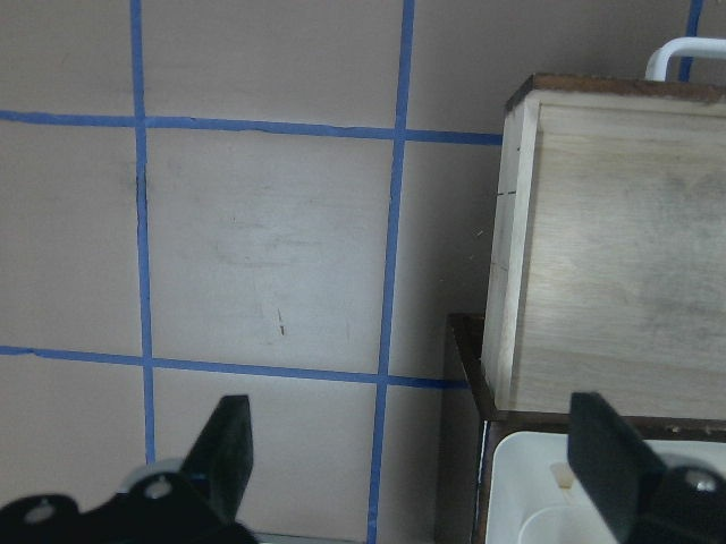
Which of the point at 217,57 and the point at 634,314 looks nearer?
the point at 634,314

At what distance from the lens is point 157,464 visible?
56.2 cm

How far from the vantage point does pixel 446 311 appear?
0.510 metres

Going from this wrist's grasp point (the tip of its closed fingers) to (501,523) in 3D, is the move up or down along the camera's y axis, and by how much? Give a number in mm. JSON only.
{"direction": "down", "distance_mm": 100}

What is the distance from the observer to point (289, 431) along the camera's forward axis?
54.6 centimetres

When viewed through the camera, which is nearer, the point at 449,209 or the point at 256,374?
the point at 449,209

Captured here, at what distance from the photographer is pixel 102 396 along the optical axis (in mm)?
551

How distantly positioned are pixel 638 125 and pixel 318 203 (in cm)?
27.1

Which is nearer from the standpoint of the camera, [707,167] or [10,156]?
[707,167]

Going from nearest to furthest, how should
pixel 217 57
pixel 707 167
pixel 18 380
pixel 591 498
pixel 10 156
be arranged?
pixel 591 498, pixel 707 167, pixel 217 57, pixel 10 156, pixel 18 380

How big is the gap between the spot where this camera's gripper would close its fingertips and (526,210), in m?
0.200

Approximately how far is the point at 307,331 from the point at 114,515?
0.427 meters

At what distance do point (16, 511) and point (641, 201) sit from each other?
0.379m

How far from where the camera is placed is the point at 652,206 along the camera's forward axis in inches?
14.35

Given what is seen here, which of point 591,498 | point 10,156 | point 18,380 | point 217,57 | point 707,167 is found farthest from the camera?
point 18,380

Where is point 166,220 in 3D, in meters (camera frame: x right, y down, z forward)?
(-0.197, -0.048, 0.508)

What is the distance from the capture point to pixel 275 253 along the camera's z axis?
1.668ft

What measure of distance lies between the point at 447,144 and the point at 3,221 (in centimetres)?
43.6

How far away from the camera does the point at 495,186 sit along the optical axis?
0.483 metres

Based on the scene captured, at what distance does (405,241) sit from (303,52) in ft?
0.630

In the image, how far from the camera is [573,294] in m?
0.373

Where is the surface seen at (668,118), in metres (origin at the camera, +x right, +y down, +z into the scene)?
(0.190, -0.097, 0.338)

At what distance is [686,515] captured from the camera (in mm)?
88

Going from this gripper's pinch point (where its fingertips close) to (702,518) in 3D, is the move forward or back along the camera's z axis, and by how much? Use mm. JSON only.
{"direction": "back", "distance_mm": 71}

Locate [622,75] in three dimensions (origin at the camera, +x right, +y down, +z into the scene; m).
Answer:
(0.216, -0.168, 0.457)

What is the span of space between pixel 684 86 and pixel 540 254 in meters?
0.132

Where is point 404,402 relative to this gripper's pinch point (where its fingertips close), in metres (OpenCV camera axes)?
(0.021, 0.095, 0.373)
